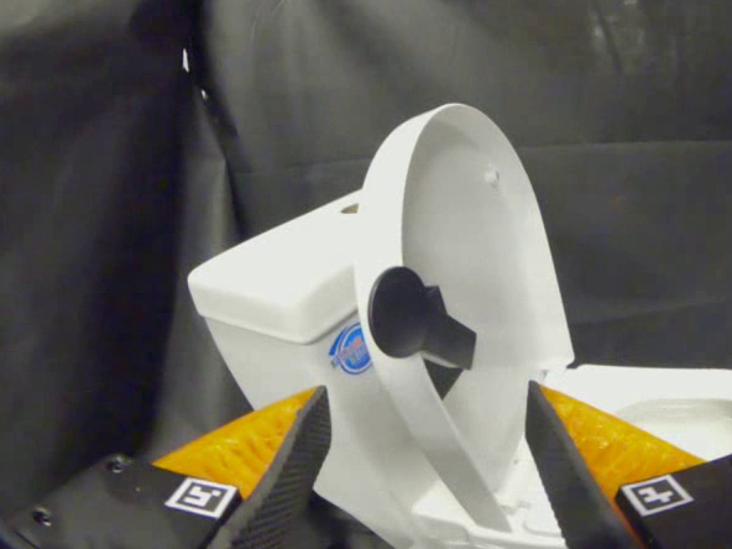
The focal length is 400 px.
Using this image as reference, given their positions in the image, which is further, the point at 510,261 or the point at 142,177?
the point at 142,177

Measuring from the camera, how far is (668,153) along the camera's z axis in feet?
1.72

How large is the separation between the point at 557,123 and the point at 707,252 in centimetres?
42.7

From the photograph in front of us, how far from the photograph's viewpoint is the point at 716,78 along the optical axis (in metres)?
0.42

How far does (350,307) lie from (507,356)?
0.28m

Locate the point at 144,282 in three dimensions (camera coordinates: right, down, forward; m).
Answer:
(-0.314, 0.020, 0.509)

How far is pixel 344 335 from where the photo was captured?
254 mm

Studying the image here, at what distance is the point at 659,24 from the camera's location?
1.338 ft

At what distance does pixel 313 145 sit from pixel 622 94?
0.54 m

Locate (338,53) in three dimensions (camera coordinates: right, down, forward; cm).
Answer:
(-6.3, -41.6, 58.3)

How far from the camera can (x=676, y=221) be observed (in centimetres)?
57.2

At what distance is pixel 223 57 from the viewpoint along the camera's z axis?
23.67 inches

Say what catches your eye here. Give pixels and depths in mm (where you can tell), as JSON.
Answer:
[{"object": "bowl", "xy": [702, 409], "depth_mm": 359}, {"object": "lid", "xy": [460, 275]}, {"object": "dark knob", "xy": [414, 320], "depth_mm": 187}, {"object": "tank", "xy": [275, 281], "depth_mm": 236}]

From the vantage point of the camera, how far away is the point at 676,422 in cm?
38.3

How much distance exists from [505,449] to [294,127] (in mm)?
634

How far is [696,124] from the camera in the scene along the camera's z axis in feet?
1.58

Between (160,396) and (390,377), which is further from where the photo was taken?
(160,396)

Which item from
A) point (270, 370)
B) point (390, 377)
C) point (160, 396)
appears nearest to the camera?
point (390, 377)
